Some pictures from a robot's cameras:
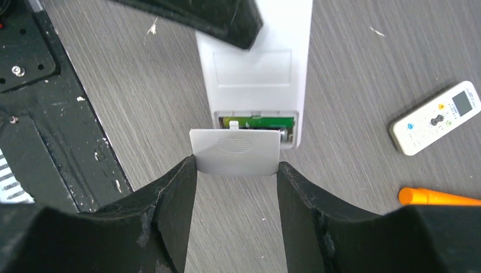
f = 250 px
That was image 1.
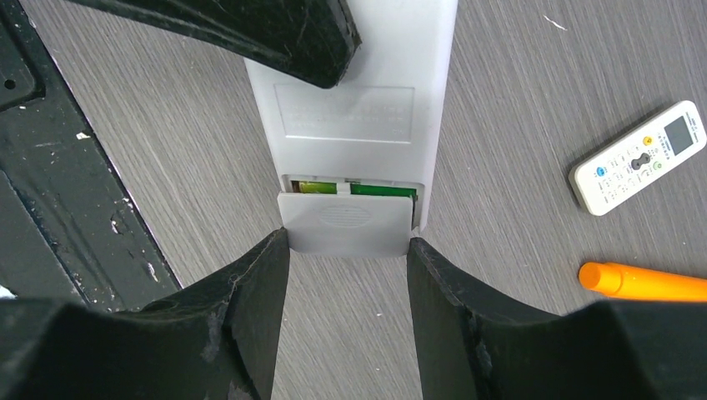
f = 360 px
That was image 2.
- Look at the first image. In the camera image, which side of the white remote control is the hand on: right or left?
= left
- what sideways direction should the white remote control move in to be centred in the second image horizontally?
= left
